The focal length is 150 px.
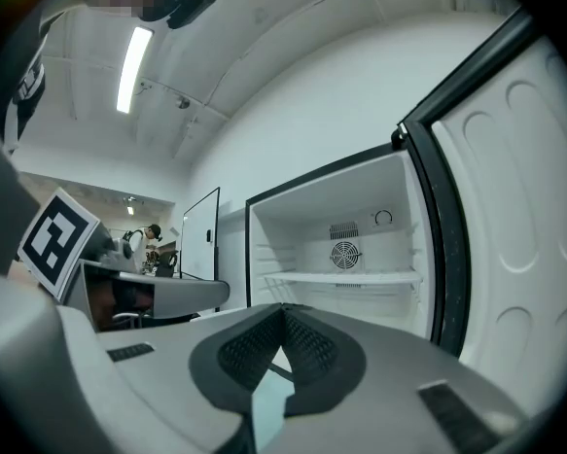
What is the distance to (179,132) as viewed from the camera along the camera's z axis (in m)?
1.913

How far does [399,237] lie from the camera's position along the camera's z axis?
1.047ft

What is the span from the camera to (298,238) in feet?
1.693

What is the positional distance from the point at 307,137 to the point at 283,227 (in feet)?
2.354

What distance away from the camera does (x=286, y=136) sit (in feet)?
3.265

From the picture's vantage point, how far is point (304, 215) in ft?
1.446

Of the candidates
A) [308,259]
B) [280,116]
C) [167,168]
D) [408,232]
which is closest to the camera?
[408,232]

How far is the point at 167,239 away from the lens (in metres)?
2.648

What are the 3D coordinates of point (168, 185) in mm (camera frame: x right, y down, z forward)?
(-2240, -831, 2383)

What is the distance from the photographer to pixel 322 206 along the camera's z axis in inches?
15.08

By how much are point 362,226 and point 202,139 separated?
2859 mm

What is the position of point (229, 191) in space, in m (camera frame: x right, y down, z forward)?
(-0.552, -0.368, 1.419)

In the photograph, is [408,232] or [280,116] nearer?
[408,232]

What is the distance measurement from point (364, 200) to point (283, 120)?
1.099 metres

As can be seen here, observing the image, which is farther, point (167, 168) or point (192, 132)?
point (167, 168)

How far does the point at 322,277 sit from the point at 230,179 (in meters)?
1.449

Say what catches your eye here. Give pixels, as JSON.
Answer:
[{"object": "fridge shelf", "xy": [343, 274]}]

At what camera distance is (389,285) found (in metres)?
0.321
